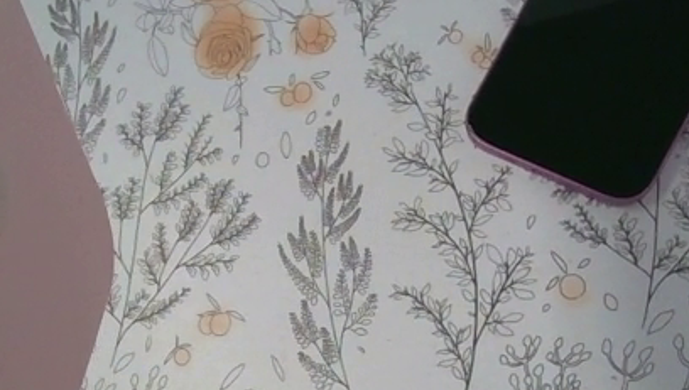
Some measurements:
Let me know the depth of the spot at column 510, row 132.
10.8 in
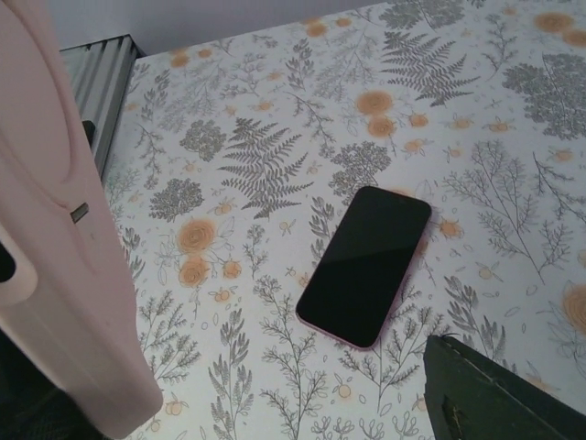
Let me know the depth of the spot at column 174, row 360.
12.9 in
